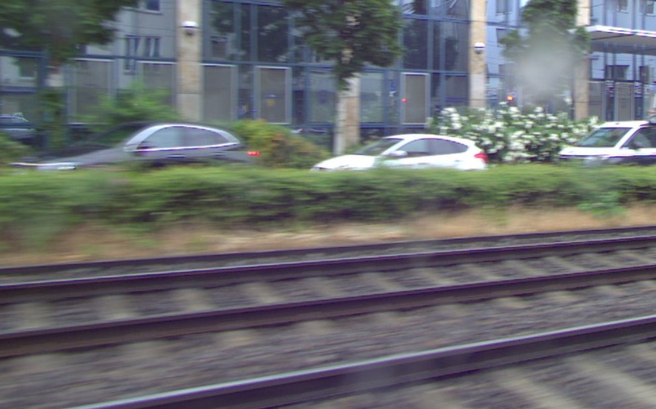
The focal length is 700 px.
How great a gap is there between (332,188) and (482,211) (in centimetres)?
226

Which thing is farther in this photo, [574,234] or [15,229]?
[574,234]

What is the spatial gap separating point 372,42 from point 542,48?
5.81 metres

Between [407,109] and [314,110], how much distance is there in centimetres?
331

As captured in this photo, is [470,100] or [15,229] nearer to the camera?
[15,229]

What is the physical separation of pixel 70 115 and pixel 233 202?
38.5 feet

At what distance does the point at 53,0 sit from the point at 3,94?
15.1 feet

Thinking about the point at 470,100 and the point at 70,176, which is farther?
the point at 470,100

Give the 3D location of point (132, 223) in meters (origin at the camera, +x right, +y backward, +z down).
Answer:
(-2.15, -8.19, 0.19)

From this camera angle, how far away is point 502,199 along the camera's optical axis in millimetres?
10315

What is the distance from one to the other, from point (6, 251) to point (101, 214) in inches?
43.0

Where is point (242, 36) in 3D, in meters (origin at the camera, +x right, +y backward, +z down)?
(-2.45, -20.46, -4.69)

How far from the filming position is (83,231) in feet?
25.9

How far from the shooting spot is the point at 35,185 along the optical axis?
7806mm

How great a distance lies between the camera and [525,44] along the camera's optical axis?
20.7 metres

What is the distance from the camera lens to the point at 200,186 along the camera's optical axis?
29.1 feet

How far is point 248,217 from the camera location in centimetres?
884

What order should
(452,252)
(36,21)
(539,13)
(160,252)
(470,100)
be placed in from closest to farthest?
1. (160,252)
2. (452,252)
3. (36,21)
4. (539,13)
5. (470,100)

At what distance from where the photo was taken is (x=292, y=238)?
8437 mm

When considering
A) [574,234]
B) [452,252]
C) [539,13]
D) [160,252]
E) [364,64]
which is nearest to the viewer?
[160,252]

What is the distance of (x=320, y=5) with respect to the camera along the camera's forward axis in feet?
59.4

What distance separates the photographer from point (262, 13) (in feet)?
67.6

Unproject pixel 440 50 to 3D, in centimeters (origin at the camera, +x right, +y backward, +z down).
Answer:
(382, -2330, -504)
